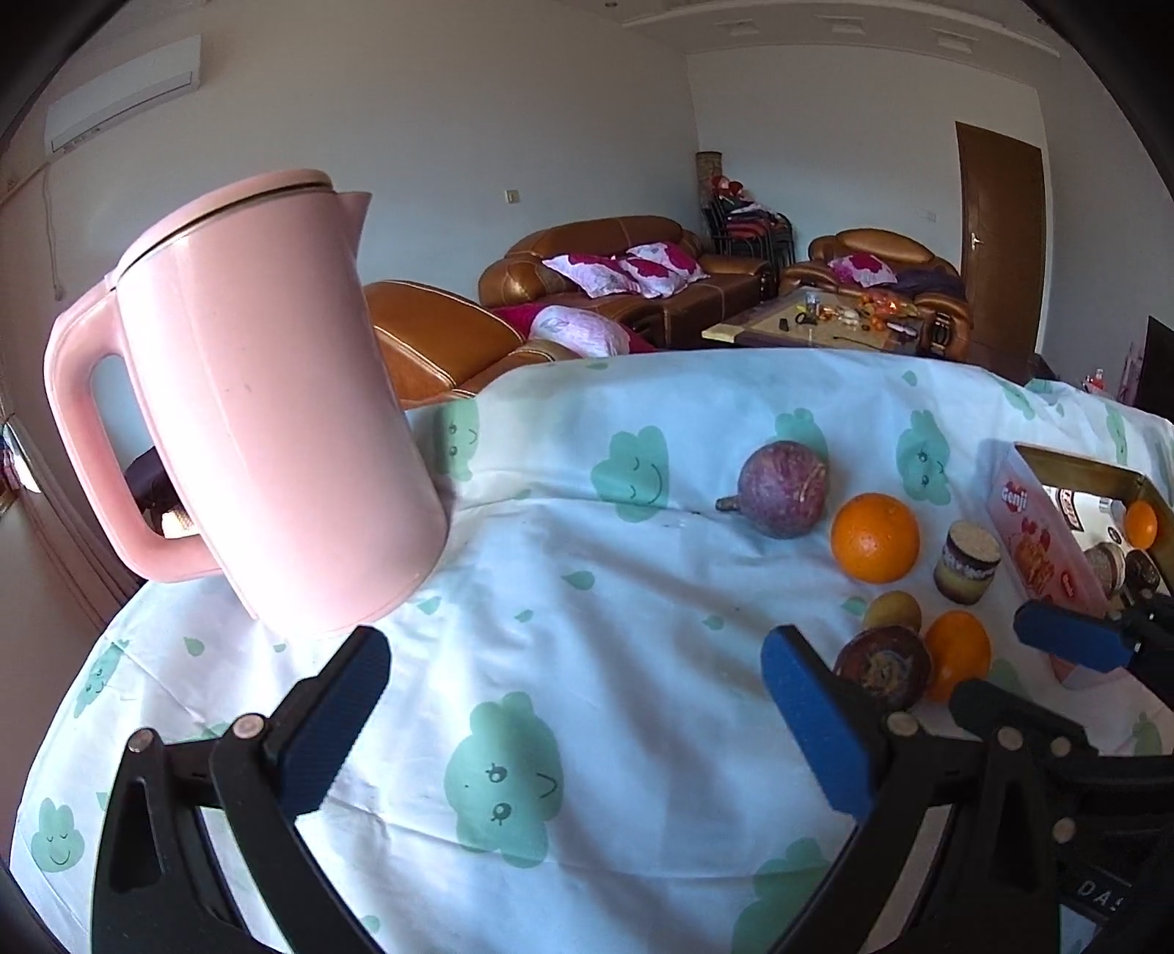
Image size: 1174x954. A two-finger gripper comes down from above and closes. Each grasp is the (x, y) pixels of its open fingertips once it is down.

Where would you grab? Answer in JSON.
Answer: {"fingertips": [[834, 498], [911, 610]]}

